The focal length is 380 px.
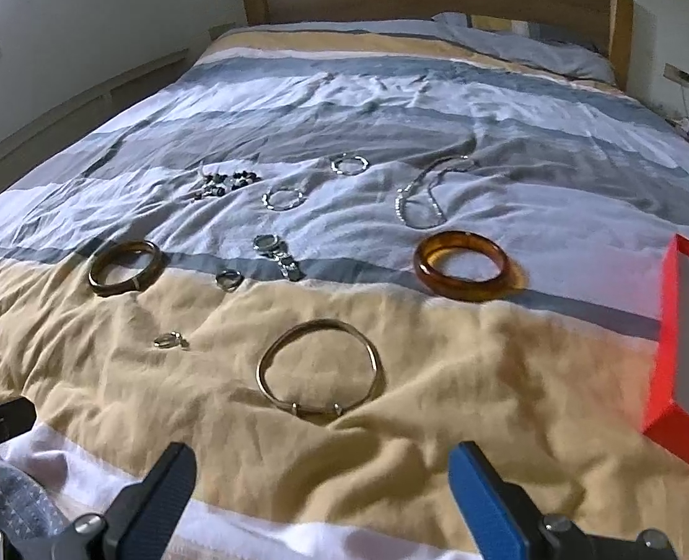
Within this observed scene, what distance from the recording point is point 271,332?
0.238m

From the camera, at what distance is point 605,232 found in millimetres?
315

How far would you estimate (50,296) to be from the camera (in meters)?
0.296

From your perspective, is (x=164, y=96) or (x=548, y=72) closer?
(x=164, y=96)

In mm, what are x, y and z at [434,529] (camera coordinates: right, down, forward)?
(45, 117, 149)

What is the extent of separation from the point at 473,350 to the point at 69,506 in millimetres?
256

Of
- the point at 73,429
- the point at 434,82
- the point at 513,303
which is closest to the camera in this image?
the point at 73,429

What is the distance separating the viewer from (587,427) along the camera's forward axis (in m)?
0.177

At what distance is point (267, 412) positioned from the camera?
18.5cm

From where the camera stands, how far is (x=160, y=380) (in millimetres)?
200

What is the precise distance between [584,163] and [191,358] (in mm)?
533

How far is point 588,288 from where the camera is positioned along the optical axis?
0.262 m

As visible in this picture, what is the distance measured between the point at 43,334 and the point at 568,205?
0.524 meters

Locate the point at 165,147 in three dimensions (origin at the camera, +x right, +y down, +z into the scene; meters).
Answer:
(-0.286, -0.228, 0.550)

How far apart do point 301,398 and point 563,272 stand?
23.1cm

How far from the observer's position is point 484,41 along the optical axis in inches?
48.08

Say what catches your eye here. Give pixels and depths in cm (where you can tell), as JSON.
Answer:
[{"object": "watch", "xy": [279, 254], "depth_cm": 30.9}, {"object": "thin gold bangle", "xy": [319, 369]}, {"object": "silver necklace", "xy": [425, 191]}, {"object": "amber bangle", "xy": [462, 266]}, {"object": "dark brown bangle", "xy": [123, 266]}]

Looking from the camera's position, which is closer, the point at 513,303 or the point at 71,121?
the point at 513,303
